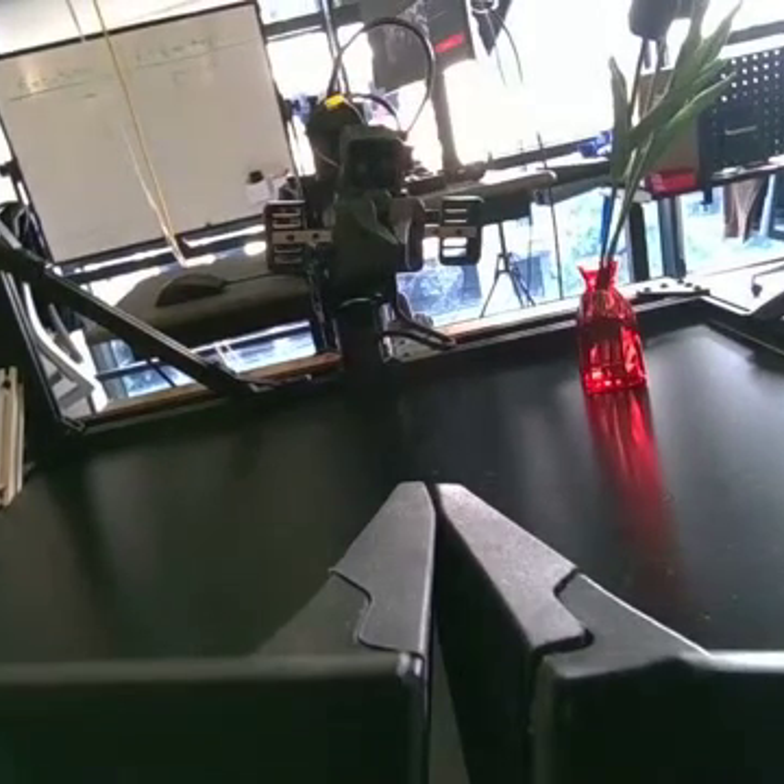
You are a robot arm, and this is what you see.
Estimate the red vase's real width, not how big it looks in the image. 5 cm
How long is the red vase in reality? 10 cm
